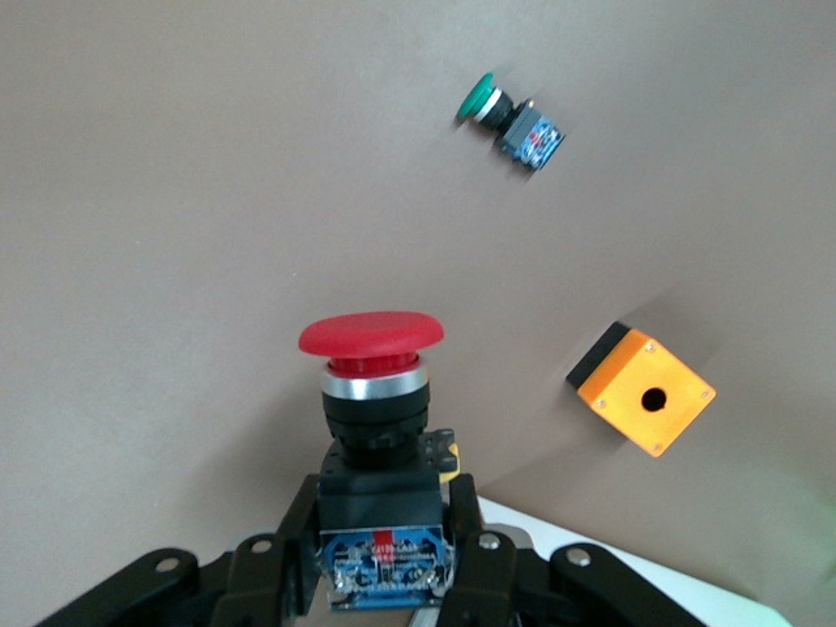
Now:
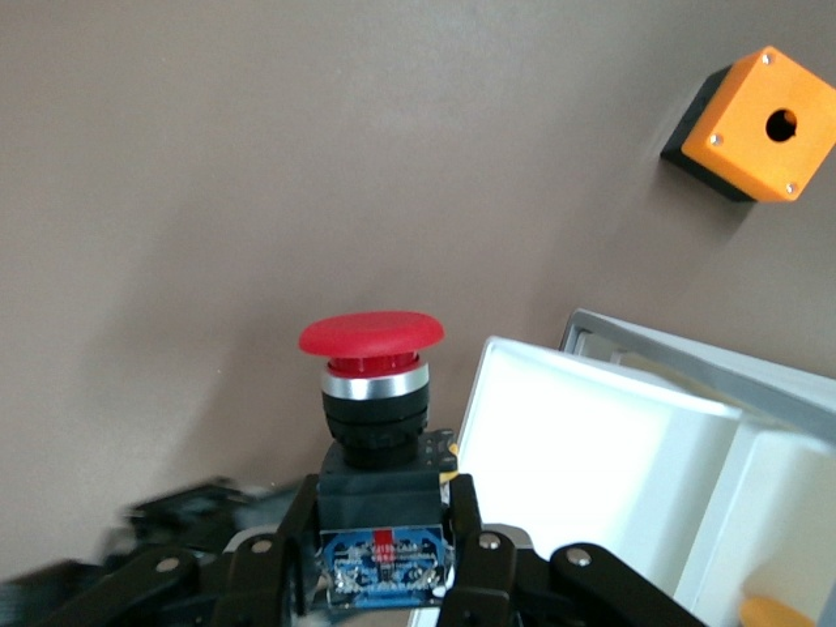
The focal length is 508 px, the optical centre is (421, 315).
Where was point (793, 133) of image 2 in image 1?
[662, 406]
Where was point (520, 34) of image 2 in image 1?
[460, 266]
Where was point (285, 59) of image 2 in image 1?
[249, 257]
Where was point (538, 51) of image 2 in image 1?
[473, 282]
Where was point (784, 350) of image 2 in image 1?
[646, 542]
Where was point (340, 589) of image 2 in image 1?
moved
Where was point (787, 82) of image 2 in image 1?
[662, 368]
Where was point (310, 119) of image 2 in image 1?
[265, 309]
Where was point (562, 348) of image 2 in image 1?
hidden
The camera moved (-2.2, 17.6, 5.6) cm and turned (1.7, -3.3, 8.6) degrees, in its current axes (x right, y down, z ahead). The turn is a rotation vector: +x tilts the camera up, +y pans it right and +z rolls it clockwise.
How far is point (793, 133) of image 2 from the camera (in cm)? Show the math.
Same point in image 1: (662, 406)
Lens distortion: small
With the camera's turn undone = (662, 406) rotated by (-1.7, 3.3, -8.6) degrees = (713, 384)
Shift in y = 384 - 133 = 251 px
Pixels from centre = 384 - 315 = 69 px
Depth = (focal length × move down - pixels from centre × move ahead) / shift = (508 × 17.6 - 69 × 5.6) / 251 = (8940.8 - 386.4) / 251 = 8554.4 / 251 = 34.1 cm
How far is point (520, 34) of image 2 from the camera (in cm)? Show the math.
Same point in image 1: (460, 266)
Lens distortion: small
With the camera's turn undone = (460, 266) rotated by (-1.7, 3.3, -8.6) degrees = (483, 273)
Shift in y = 273 - 34 = 239 px
Pixels from centre = 273 - 315 = -42 px
Depth = (focal length × move down - pixels from centre × move ahead) / shift = (508 × 17.6 - (-42) × 5.6) / 239 = (8940.8 - (-235.2)) / 239 = 9176 / 239 = 38.4 cm
